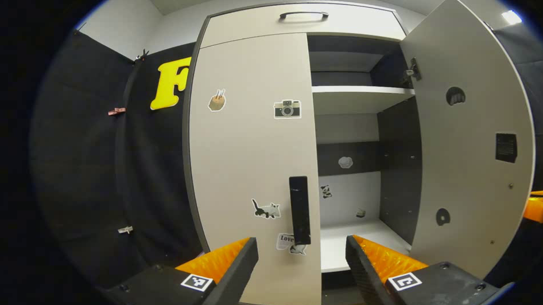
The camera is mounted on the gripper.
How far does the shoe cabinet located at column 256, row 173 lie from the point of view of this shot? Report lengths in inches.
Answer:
It's 13.1 in away.
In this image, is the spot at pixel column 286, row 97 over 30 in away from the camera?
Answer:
No.
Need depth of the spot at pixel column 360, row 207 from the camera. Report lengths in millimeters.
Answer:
The depth is 594 mm.
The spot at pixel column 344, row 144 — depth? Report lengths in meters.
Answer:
0.598 m from the camera.
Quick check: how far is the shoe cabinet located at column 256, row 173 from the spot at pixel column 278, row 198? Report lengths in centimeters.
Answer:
Estimated: 6.6 cm.
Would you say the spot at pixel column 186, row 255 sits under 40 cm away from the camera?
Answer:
No.
